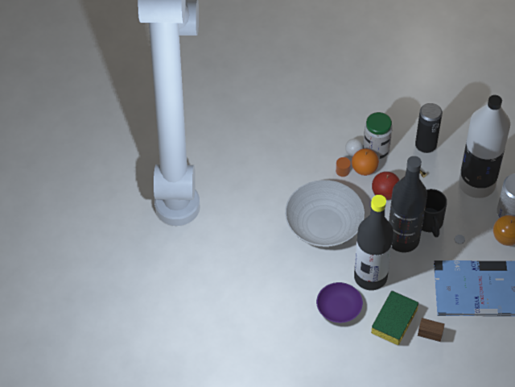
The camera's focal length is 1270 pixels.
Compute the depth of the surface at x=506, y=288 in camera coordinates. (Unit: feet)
Approx. 9.2 feet

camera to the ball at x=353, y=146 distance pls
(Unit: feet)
Approx. 9.9 feet

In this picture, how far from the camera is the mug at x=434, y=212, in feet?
Approx. 9.3 feet

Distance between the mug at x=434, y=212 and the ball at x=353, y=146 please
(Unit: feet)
Approx. 0.9 feet

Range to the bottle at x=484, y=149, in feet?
Approx. 9.2 feet

